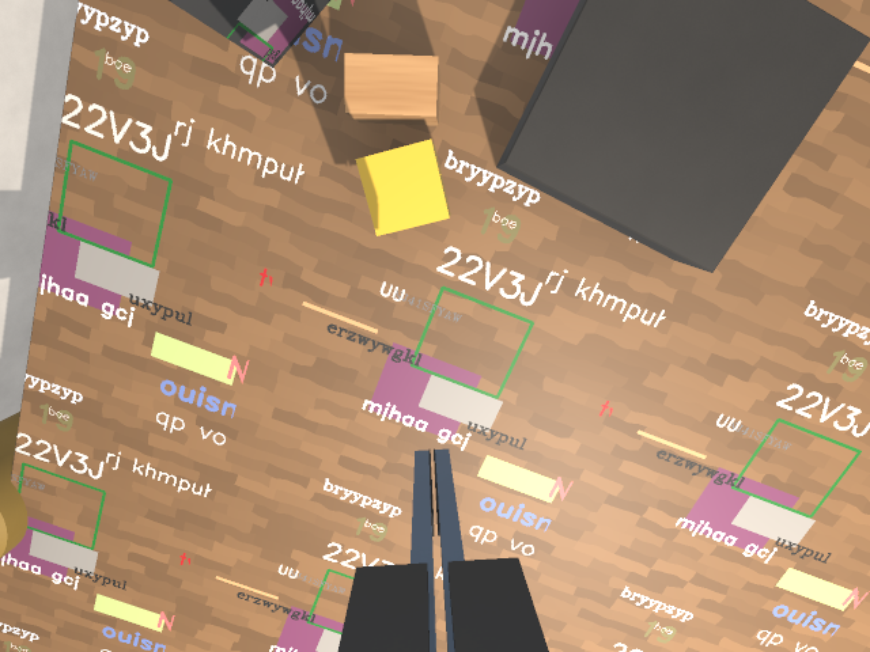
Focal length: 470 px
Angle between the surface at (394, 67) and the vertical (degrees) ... 90
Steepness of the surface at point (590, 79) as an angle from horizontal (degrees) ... 0
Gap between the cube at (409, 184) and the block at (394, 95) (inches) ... 0.4
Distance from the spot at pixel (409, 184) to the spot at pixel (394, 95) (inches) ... 1.6
